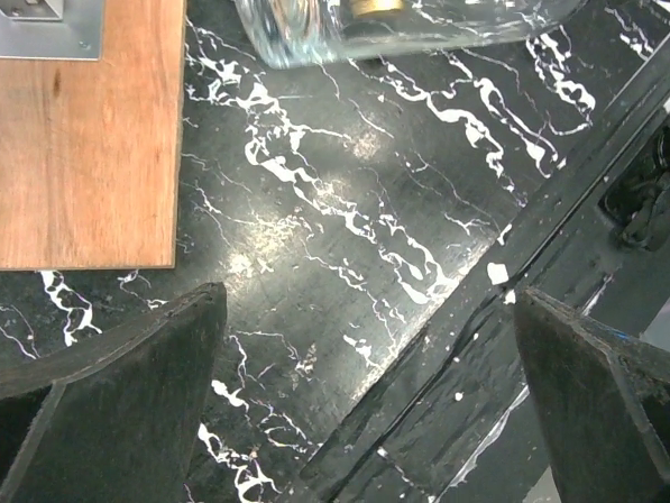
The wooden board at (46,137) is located 35.9cm from the end effector's fingertips.
